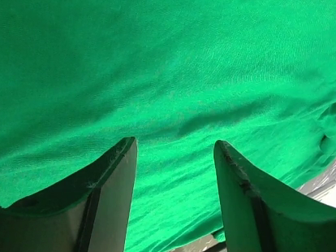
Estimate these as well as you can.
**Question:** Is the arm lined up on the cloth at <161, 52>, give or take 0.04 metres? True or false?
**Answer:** True.

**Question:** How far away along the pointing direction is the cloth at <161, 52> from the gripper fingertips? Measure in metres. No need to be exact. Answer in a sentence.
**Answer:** Ignoring sideways offset, the cloth at <161, 52> is ahead of the fingertips along the gripper's pointing direction by 0.04 metres.

